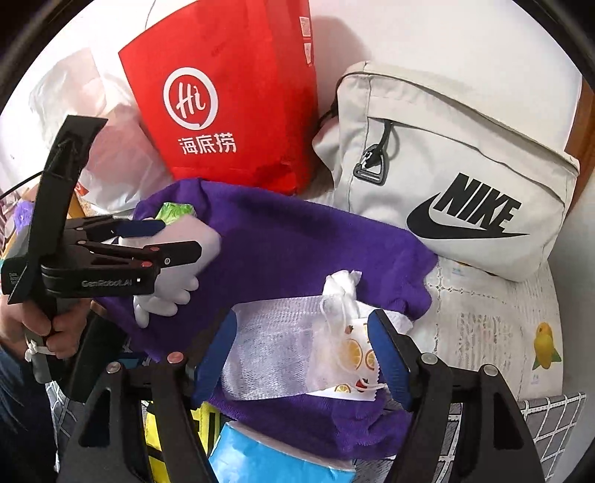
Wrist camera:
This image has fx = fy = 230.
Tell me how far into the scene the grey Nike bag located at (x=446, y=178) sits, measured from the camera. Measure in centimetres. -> 16.7 cm
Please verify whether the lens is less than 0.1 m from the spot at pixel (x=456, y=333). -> no
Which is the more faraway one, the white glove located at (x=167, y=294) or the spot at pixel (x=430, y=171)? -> the white glove located at (x=167, y=294)
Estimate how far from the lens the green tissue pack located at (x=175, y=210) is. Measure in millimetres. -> 263 mm
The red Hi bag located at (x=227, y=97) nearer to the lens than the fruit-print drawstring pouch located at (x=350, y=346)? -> no
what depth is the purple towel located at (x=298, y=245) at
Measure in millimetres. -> 247 mm
